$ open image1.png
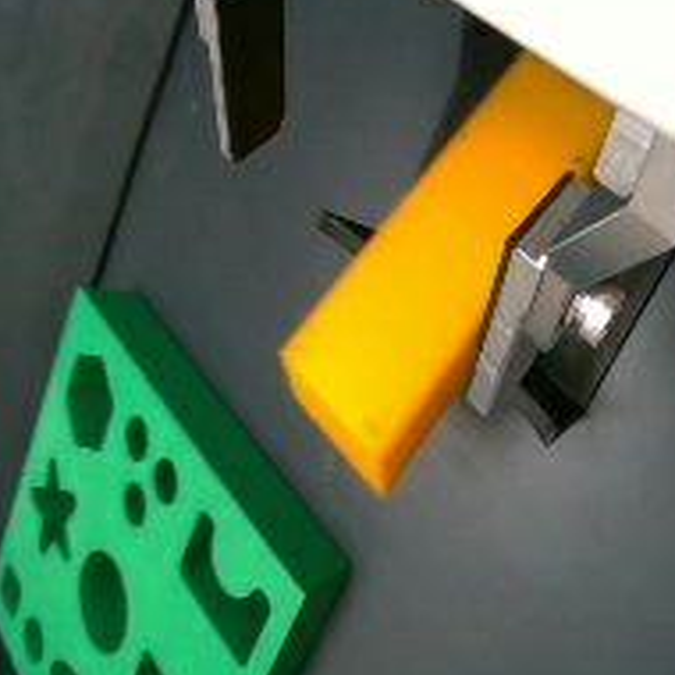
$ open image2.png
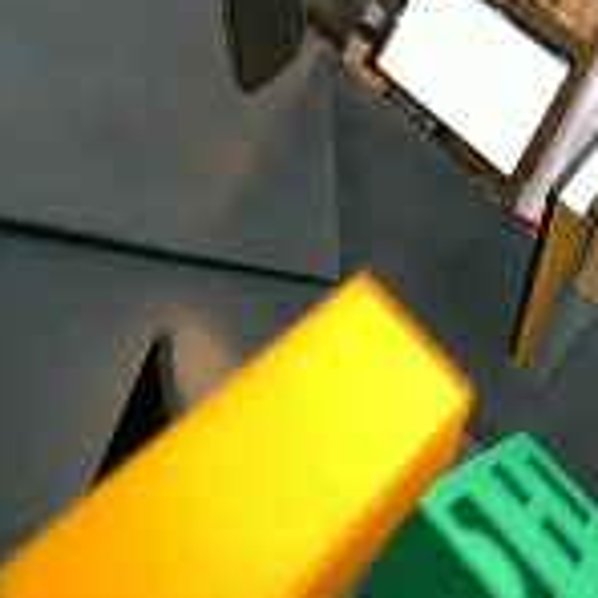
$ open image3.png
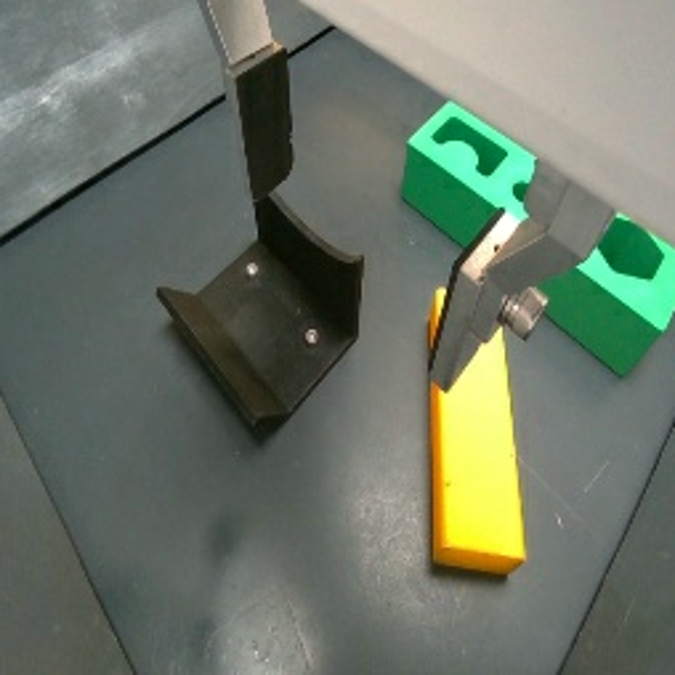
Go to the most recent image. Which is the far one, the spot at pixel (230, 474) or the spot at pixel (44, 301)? the spot at pixel (44, 301)
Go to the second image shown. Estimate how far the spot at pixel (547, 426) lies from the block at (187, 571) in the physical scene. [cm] approx. 47.1 cm
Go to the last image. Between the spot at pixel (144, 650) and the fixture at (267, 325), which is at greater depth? the fixture at (267, 325)
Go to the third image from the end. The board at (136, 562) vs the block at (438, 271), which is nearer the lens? the block
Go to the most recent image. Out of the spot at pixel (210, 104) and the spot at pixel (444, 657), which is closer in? the spot at pixel (444, 657)
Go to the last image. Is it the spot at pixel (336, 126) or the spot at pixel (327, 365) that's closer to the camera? the spot at pixel (327, 365)
